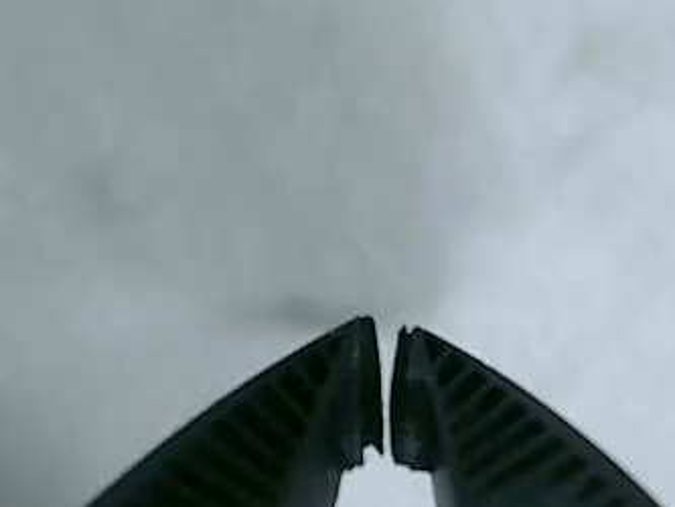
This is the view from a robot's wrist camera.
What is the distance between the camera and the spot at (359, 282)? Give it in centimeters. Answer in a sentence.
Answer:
Measured from the camera, the spot at (359, 282) is 13.2 centimetres away.
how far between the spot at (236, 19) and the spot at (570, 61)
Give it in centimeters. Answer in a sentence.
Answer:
From the spot at (236, 19) to the spot at (570, 61) it is 4.4 centimetres.
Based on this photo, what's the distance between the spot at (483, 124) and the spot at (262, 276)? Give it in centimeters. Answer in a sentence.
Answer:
Taking depth into account, the spot at (483, 124) and the spot at (262, 276) are 3.8 centimetres apart.
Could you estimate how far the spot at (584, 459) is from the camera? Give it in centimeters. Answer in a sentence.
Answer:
The distance from the camera to the spot at (584, 459) is 9.6 centimetres.
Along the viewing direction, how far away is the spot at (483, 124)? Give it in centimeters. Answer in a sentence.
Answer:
The distance between the lens and the spot at (483, 124) is 12.2 centimetres.
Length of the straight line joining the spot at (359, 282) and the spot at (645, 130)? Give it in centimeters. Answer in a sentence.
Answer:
The 3D distance between the spot at (359, 282) and the spot at (645, 130) comes to 4.5 centimetres.
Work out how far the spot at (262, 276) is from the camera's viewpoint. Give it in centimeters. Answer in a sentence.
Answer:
The distance from the camera to the spot at (262, 276) comes out to 13.2 centimetres.
